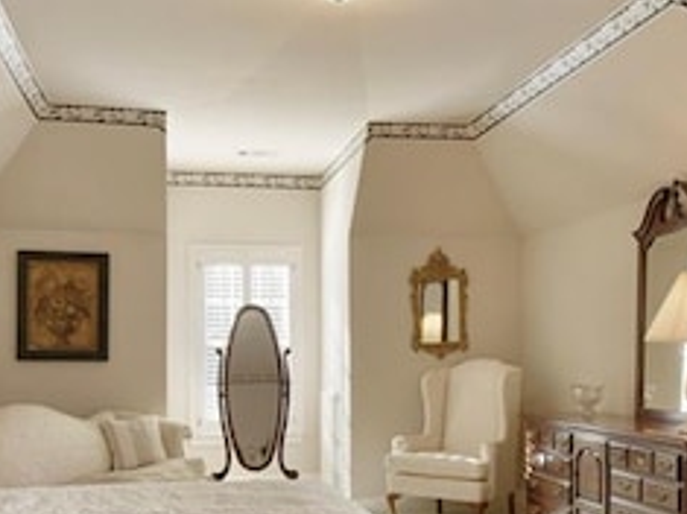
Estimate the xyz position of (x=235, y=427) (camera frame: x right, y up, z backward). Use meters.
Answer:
(-0.73, -1.15, -5.95)

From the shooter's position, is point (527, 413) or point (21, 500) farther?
point (527, 413)

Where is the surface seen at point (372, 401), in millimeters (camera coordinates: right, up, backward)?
(213, -1090, -6677)

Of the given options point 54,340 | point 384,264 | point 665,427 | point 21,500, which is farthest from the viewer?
point 384,264

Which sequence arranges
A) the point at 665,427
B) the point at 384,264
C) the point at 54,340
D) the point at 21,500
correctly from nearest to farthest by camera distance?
the point at 21,500
the point at 665,427
the point at 54,340
the point at 384,264

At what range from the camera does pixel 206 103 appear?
549 centimetres

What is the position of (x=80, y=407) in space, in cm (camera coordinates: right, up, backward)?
(-164, -94, -553)

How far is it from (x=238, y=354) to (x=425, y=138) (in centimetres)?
192

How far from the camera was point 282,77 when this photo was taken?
5.05 metres

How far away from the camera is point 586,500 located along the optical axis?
481cm

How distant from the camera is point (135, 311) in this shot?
18.8 ft

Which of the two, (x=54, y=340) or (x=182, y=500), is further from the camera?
(x=54, y=340)

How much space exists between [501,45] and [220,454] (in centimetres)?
434

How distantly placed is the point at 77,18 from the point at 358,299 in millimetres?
3165

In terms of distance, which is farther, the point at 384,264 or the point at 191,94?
the point at 384,264

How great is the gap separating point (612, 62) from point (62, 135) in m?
3.08

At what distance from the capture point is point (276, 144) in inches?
261

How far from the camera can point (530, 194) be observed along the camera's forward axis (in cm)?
632

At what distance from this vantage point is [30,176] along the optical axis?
551cm

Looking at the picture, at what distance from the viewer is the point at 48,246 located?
5.70m

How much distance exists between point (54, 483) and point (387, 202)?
119 inches

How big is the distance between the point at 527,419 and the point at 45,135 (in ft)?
11.5

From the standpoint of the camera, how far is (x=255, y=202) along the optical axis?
775 centimetres
